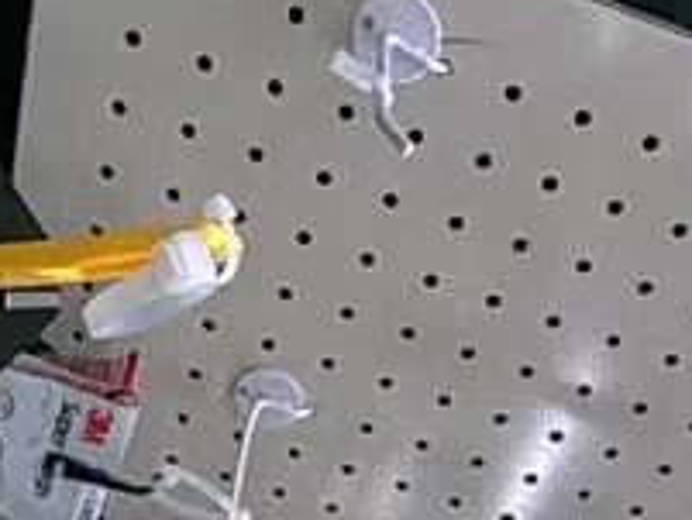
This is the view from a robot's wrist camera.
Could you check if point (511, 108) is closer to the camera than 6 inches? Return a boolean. false
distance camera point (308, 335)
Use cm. Estimated at 34.2 centimetres.
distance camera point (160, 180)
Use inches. 12.4 inches or so.
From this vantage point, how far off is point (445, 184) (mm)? Around 303 millimetres.
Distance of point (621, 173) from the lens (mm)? Maybe 294 millimetres.
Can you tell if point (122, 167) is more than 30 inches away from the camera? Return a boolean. false
